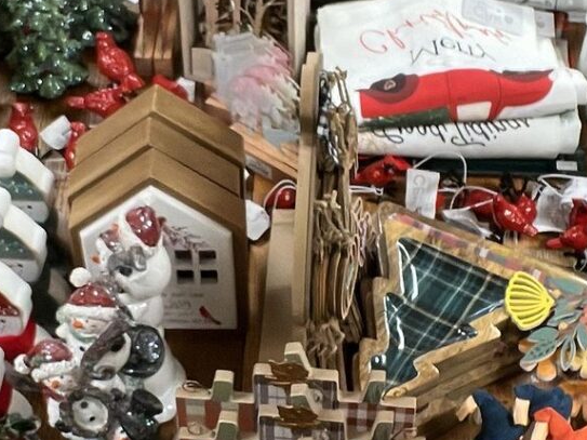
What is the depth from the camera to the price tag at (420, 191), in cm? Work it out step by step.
Edges: (422, 169), (422, 217)
Physical span parallel to the image plane ≈ 5.6 cm
Span in pixels = 217 - 169 = 48 px
Focal length ≈ 1270 px
Distance = focal length × physical span / span in pixels = 1270 × 5.6 / 48 = 148.2 cm
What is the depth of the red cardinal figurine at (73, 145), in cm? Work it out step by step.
Edges: (81, 121), (68, 169)
Physical span parallel to the image plane ≈ 6.0 cm
Span in pixels = √((81 - 68)² + (169 - 121)²) = 50 px
Distance = focal length × physical span / span in pixels = 1270 × 6.0 / 50 = 152.4 cm
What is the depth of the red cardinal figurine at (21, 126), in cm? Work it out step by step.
Edges: (17, 100), (31, 152)
Physical span parallel to the image plane ≈ 6.6 cm
Span in pixels = √((31 - 17)² + (152 - 100)²) = 54 px
Distance = focal length × physical span / span in pixels = 1270 × 6.6 / 54 = 155.2 cm
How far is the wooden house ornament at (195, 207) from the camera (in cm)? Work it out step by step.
Edges: (168, 92), (169, 330)
Physical span parallel to the image plane ≈ 24.8 cm
Span in pixels = √((169 - 168)² + (330 - 92)²) = 238 px
Distance = focal length × physical span / span in pixels = 1270 × 24.8 / 238 = 132.3 cm
